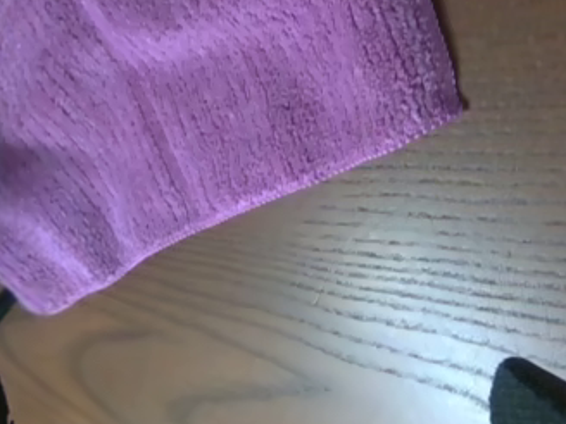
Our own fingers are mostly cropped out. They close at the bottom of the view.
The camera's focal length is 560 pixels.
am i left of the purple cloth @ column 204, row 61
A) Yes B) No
B
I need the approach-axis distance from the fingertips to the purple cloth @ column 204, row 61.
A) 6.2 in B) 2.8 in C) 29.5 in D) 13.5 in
A
